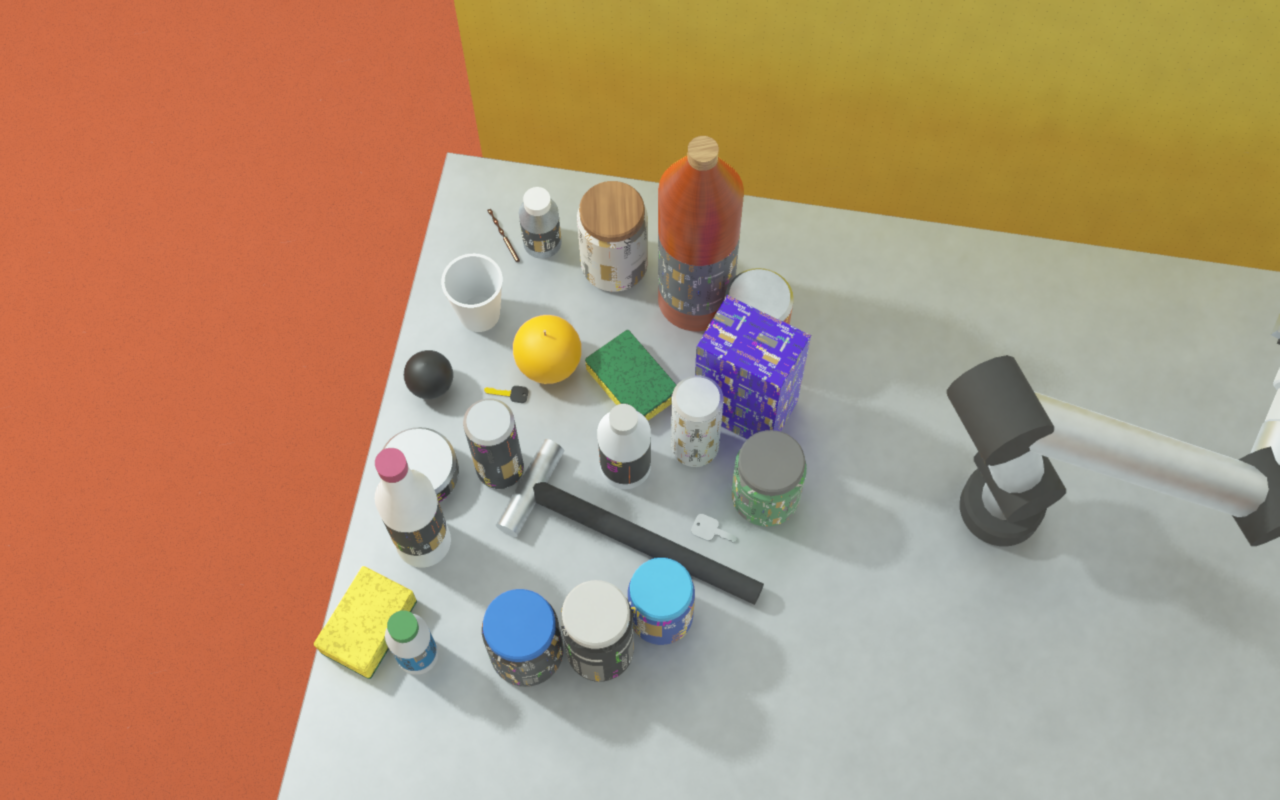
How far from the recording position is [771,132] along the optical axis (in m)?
1.989

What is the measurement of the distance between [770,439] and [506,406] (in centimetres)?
27.6

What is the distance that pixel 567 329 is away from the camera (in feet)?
5.661

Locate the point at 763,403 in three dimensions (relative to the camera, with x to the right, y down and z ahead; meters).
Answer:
(0.129, 0.004, 1.632)

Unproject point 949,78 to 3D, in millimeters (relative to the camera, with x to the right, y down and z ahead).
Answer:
(362, -376, 1827)

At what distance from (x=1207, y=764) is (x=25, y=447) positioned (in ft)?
5.980

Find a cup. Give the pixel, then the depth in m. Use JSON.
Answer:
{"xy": [474, 289], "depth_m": 1.797}

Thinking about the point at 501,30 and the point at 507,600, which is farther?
the point at 501,30

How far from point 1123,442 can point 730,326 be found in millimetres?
412

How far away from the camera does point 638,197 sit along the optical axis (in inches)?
67.68

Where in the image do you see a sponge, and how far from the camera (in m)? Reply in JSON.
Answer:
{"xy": [631, 375], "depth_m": 1.742}

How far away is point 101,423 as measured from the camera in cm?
250.5

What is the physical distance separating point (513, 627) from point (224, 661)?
960 mm

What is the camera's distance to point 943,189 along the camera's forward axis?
2.040 m

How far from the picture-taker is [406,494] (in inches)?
60.00

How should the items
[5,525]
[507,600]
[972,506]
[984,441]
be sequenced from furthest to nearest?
[5,525], [972,506], [507,600], [984,441]

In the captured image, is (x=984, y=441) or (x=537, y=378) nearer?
(x=984, y=441)

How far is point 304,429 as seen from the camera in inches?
98.34

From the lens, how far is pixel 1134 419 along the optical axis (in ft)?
5.721
